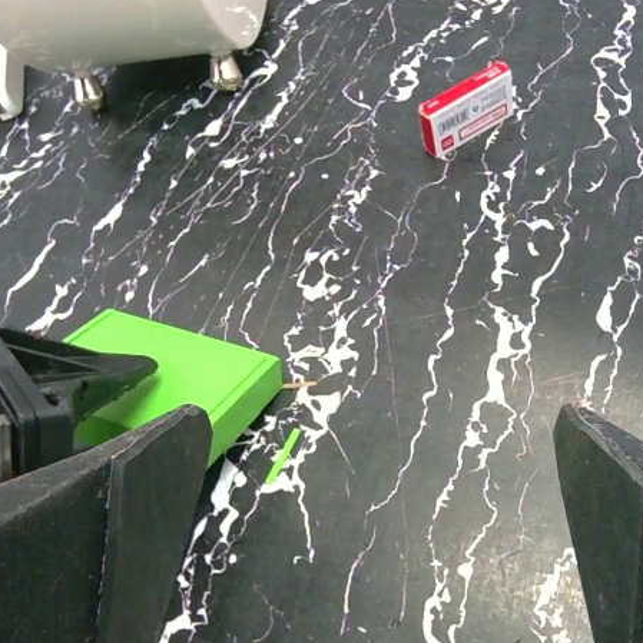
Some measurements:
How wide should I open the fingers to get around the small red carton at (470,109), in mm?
about 39 millimeters

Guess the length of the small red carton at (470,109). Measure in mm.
about 73 millimeters

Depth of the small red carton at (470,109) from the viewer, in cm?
about 43.3 centimeters

